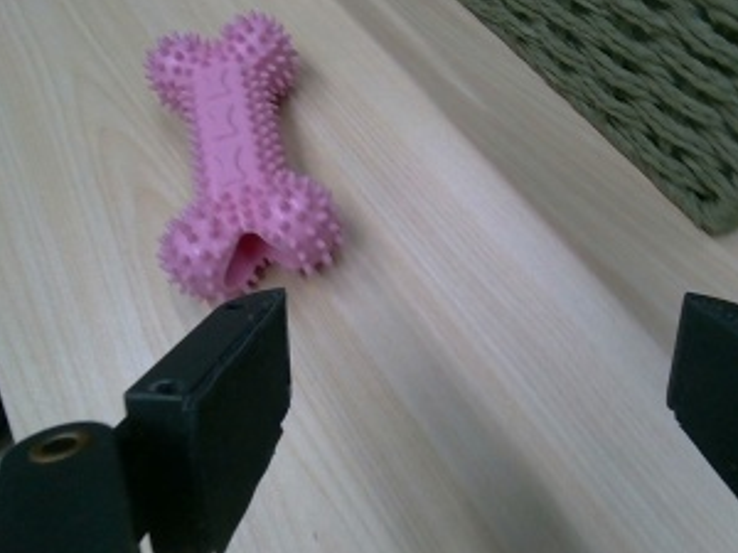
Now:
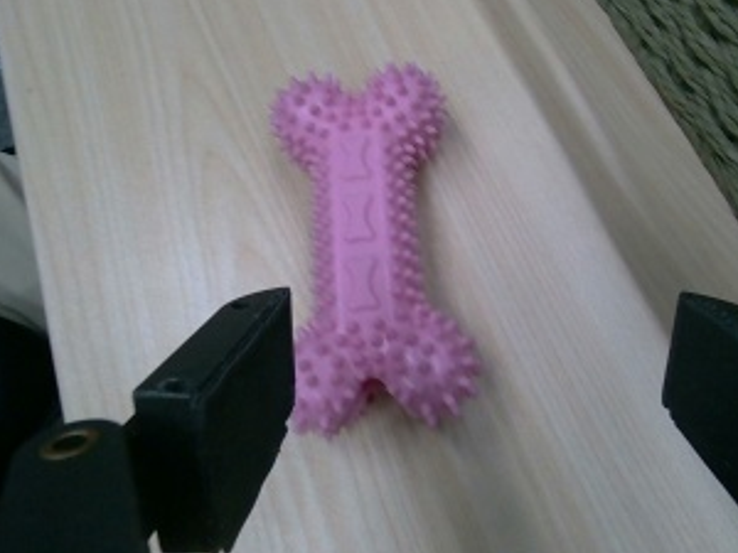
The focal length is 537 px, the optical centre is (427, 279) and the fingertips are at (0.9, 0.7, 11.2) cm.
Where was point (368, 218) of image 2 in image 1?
[230, 120]
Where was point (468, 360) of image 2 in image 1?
[323, 201]
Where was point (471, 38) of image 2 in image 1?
[316, 4]
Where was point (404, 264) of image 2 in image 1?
[265, 147]
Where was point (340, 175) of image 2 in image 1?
[205, 97]
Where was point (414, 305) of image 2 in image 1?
[275, 173]
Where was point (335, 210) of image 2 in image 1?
[203, 121]
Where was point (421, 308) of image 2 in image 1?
[281, 173]
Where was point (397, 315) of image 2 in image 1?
[261, 180]
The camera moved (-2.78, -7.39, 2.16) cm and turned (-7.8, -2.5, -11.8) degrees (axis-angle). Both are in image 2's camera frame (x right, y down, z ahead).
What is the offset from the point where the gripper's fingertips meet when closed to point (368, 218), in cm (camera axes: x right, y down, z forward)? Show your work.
Match in image 1: (230, 120)
Lens distortion: small
Without the rotation = (230, 120) rotated by (7.8, 2.5, 11.8) degrees = (291, 3)
Shift in y = 3 − 218 = -215 px
Pixels from centre = 3 − 279 = -276 px
Depth = (focal length × move down − pixels from centre × move ahead) / shift = (537 × (-7.39) − (-276) × 2.16) / (-215) = (-3968.43 − (-596.16)) / (-215) = -3372.27 / (-215) = 15.7 cm
Right of the camera = (x − centre x) × depth / focal length = (368 − 427) × 15.7 / 537 = -1.7 cm
Down from the camera = (y − centre y) × depth / focal length = (218 − 279) × 15.7 / 537 = -1.8 cm
From the fingertips = (right, down, depth) − fingertips = (-1.7, -1.8, 15.7) − (0.9, 0.7, 11.2) = (-2.6, -2.5, 4.5) cm
Between the fingers? no
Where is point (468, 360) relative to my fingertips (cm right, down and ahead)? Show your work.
Match in image 1: (323, 201)
Lens distortion: small
Without the rotation = (323, 201) rotated by (7.8, 2.5, 11.8) degrees = (370, 108)
Shift in y = 108 − 360 = -252 px
Pixels from centre = 108 − 279 = -171 px
Depth = (focal length × move down − pixels from centre × move ahead) / shift = (537 × (-7.39) − (-171) × 2.16) / (-252) = (-3968.43 − (-369.36)) / (-252) = -3599.07 / (-252) = 14.3 cm
Right of the camera = (x − centre x) × depth / focal length = (468 − 427) × 14.3 / 537 = 1.1 cm
Down from the camera = (y − centre y) × depth / focal length = (360 − 279) × 14.3 / 537 = 2.2 cm
From the fingertips = (right, down, depth) − fingertips = (1.1, 2.2, 14.3) − (0.9, 0.7, 11.2) = (0.2, 1.5, 3.1) cm
Between the fingers? no
